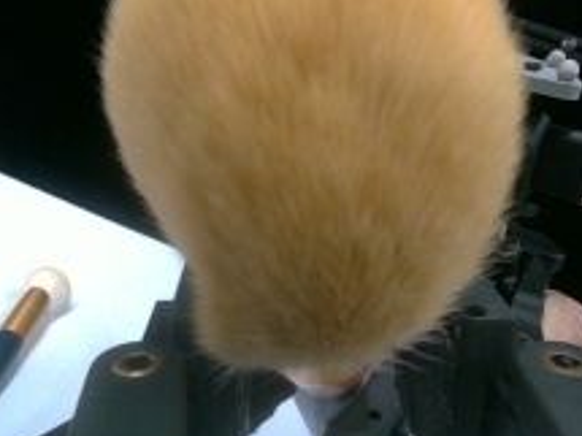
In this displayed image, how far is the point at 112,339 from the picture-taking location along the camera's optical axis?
370mm

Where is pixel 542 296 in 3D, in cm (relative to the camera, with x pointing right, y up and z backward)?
(7.5, -2.4, -17.9)

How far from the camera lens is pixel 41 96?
1.17m

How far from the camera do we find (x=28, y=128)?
3.955 ft

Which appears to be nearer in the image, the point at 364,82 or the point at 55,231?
the point at 364,82

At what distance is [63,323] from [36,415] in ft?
0.30

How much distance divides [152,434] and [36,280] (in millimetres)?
336

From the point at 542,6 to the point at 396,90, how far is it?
0.92m

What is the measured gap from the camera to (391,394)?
0.404ft

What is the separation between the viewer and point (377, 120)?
4.9cm

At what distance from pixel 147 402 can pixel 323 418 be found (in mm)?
61

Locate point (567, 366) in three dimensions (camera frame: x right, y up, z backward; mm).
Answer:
(33, -18, -71)

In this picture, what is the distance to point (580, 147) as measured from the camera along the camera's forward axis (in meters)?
0.18

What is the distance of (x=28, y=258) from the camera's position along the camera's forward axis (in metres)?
0.43

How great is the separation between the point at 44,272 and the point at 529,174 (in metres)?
0.30

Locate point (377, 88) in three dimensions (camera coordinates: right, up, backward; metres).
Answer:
(0.007, 0.011, -0.049)

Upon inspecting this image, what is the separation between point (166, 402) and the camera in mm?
65

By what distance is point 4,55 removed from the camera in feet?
3.90

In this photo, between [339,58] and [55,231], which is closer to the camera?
[339,58]
